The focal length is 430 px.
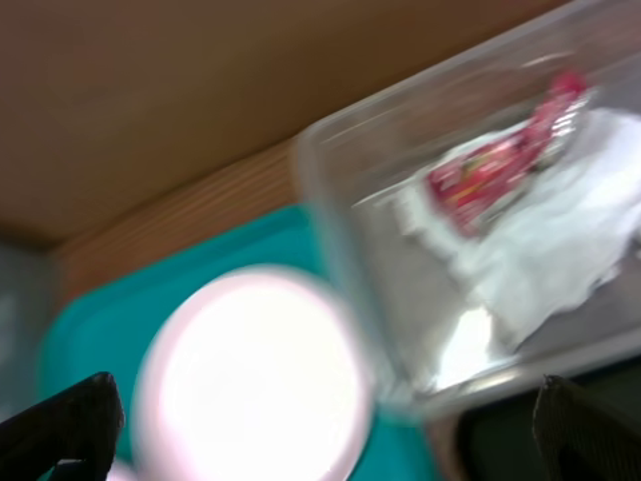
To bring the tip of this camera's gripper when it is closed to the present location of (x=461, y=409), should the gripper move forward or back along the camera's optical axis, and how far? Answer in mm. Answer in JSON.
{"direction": "forward", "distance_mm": 169}

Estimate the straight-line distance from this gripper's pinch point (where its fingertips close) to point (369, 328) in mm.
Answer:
168

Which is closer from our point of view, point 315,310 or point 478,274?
point 478,274

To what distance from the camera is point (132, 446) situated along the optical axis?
0.35 m

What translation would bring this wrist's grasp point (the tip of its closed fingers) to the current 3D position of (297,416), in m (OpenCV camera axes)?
(-0.018, 0.093, 0.219)

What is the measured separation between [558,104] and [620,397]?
191 millimetres

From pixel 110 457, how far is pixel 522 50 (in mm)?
293

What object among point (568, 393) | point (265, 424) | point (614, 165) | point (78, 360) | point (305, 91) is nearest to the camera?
point (568, 393)

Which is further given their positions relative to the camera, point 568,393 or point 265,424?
point 265,424

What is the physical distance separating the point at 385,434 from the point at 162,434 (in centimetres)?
17.3

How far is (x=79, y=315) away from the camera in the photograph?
1.332ft

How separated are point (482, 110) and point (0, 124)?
0.35 metres

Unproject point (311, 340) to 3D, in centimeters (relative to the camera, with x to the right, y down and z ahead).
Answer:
(-0.6, 7.5, 32.8)

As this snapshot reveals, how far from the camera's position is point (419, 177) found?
0.34 m

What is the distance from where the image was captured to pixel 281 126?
1.307 feet

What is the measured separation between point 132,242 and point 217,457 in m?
0.22

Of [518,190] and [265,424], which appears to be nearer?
[518,190]

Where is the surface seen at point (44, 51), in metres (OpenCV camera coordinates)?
(-0.174, -0.119, 0.273)

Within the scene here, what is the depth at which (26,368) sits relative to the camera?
0.39 meters

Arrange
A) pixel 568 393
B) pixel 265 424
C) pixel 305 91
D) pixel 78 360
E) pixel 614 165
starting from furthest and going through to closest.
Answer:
pixel 78 360 → pixel 305 91 → pixel 265 424 → pixel 614 165 → pixel 568 393

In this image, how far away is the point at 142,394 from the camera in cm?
34.5

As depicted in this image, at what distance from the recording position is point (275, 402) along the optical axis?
32.3 centimetres

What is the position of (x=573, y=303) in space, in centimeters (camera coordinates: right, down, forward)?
(15.9, 4.0, 26.8)

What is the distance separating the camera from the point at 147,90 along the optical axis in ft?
1.06

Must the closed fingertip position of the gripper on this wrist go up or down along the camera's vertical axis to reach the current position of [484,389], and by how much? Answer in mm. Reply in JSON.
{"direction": "down", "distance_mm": 57}

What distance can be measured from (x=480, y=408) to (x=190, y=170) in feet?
1.05

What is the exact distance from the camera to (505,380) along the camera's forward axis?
26.6cm
